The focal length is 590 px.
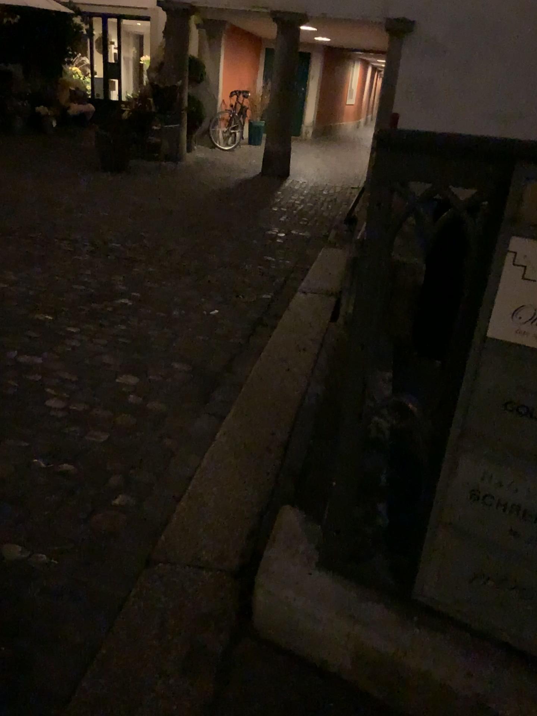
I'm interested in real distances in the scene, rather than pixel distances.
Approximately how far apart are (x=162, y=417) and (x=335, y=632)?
138 cm

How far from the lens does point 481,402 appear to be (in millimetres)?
1099

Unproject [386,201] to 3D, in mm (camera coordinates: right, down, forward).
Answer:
(227, -285, 1137)

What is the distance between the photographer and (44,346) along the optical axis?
3023 millimetres

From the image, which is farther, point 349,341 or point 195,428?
point 195,428

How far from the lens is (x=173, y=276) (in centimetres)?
434

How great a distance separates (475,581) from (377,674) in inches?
12.9

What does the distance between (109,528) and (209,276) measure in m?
2.82

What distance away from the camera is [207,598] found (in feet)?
5.22

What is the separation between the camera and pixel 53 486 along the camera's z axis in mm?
2039

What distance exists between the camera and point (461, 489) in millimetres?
1174

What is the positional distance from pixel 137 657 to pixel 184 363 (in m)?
1.77

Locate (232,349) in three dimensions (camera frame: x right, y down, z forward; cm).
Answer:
(-20, 0, 331)

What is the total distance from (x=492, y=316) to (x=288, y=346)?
2.22m

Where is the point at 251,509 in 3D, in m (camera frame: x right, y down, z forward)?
(-0.05, 0.52, 1.95)

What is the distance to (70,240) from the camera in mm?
4809

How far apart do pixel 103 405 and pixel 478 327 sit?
1876 mm

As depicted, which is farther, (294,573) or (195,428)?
(195,428)

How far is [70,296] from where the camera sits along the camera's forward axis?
12.2ft

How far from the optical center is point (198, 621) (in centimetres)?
152

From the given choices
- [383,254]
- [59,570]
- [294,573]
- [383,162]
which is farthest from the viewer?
[59,570]

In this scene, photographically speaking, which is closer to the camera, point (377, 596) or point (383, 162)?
point (383, 162)

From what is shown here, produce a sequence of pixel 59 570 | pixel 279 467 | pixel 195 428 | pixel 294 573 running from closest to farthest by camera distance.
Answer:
pixel 294 573, pixel 59 570, pixel 279 467, pixel 195 428
